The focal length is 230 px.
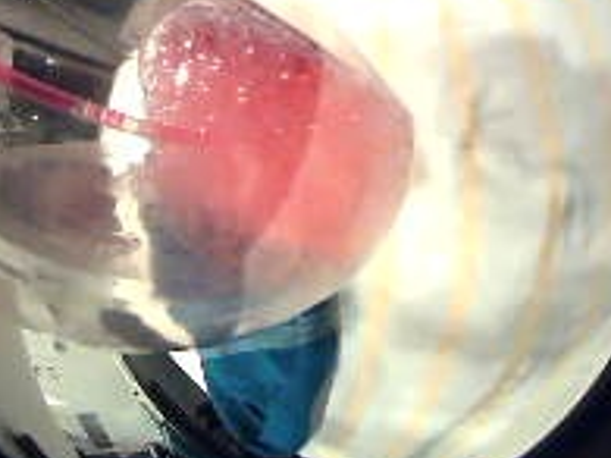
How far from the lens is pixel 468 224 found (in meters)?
0.170

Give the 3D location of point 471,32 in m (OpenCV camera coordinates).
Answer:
(0.154, -0.142, 0.132)

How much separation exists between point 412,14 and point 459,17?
48mm

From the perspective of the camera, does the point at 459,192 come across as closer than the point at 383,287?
Yes

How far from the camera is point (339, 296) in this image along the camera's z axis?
237mm

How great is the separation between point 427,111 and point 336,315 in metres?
0.199

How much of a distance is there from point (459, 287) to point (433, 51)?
0.639ft

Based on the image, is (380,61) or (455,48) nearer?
(455,48)

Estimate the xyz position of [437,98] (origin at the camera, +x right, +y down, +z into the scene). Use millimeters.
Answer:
(114, -94, 164)

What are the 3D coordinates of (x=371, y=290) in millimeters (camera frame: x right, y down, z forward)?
(57, 56, 220)

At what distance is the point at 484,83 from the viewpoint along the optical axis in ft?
0.462

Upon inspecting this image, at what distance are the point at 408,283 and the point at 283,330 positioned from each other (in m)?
0.123

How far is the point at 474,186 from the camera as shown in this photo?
163 millimetres

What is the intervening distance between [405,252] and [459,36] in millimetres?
189

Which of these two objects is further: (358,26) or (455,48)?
(358,26)

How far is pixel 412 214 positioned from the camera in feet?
0.632

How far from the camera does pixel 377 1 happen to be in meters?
0.166

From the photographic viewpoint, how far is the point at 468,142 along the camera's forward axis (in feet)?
0.524

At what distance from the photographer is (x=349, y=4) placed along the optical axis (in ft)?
0.597

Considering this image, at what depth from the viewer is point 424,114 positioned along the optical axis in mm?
173

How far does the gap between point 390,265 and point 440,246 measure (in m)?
0.043
